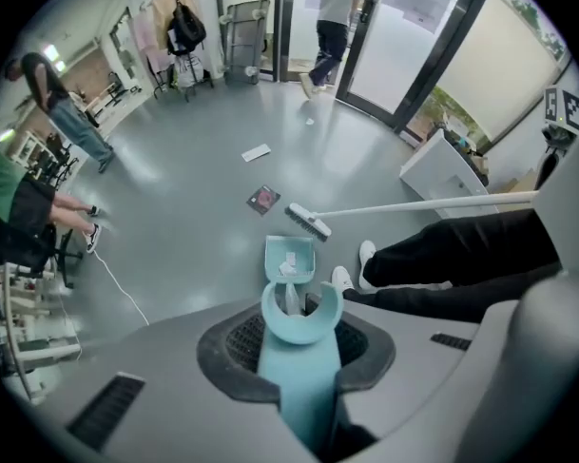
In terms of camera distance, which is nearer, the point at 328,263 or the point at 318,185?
the point at 328,263

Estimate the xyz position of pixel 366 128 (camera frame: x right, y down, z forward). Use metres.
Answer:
(0.824, -1.102, 1.216)

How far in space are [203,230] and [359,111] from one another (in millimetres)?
2062

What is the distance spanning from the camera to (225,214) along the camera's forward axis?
0.848 metres

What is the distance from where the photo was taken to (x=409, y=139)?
3.944 ft

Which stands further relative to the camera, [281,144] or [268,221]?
[281,144]

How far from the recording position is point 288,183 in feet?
3.086

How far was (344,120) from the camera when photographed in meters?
1.216

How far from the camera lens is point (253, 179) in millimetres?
930

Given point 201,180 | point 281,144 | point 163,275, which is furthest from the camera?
point 281,144

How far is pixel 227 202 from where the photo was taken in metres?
0.871

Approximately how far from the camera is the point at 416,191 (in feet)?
3.403

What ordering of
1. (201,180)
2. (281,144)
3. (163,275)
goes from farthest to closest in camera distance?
1. (281,144)
2. (201,180)
3. (163,275)

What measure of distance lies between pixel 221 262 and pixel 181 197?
56.4 cm

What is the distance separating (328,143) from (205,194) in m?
1.057

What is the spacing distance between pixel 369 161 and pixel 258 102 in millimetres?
1300

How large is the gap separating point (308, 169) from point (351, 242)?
1.958 ft

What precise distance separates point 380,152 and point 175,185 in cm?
179.7

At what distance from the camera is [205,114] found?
1.100 meters

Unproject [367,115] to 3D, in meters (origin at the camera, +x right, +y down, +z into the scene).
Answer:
(0.943, -1.410, 1.307)

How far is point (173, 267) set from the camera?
2.407 ft

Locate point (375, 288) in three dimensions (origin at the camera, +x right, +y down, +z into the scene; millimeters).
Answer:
(530, 361, 782)

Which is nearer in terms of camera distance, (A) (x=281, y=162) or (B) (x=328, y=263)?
(B) (x=328, y=263)
